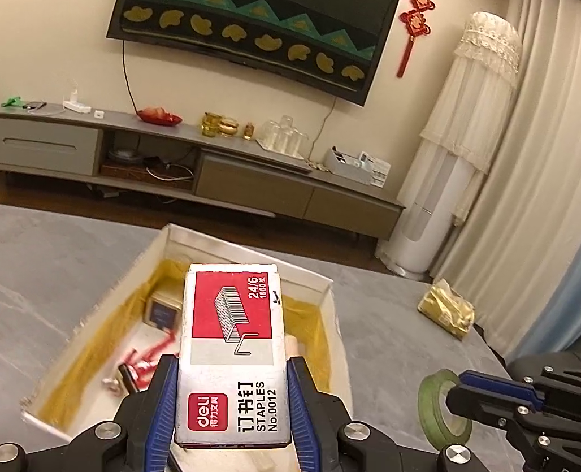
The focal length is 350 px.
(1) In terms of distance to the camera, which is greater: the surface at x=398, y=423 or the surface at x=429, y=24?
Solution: surface at x=429, y=24
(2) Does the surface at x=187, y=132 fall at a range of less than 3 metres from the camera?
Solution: yes
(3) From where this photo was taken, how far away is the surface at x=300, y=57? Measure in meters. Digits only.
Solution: 1.66
